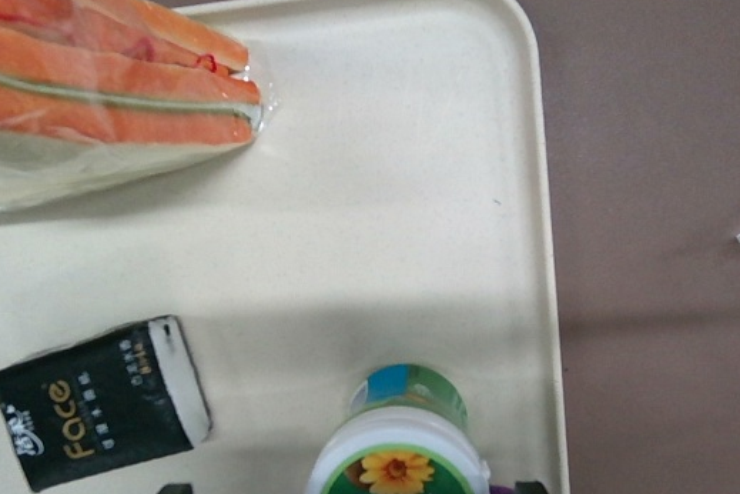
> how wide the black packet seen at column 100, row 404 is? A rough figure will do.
5 cm
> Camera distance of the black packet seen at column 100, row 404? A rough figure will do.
21 cm
